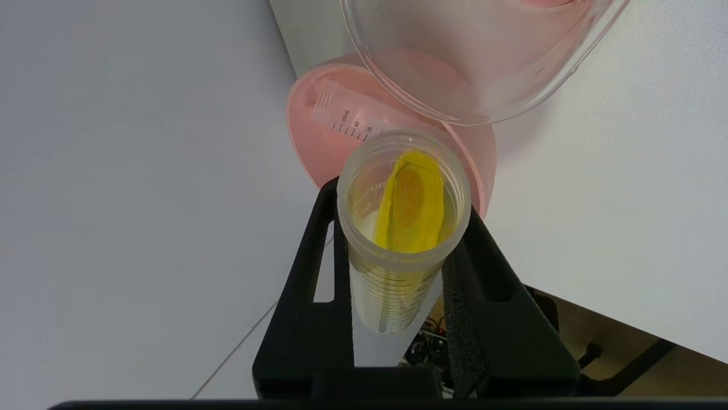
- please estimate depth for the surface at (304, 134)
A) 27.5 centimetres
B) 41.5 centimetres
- A
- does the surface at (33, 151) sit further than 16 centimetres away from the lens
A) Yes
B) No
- A
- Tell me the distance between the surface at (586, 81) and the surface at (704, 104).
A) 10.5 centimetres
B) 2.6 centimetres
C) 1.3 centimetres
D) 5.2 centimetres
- D
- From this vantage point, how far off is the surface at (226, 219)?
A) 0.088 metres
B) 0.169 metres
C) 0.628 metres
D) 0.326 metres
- D
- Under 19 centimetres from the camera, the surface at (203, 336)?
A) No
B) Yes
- A
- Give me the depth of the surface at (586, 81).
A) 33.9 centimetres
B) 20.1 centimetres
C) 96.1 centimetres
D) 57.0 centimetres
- B
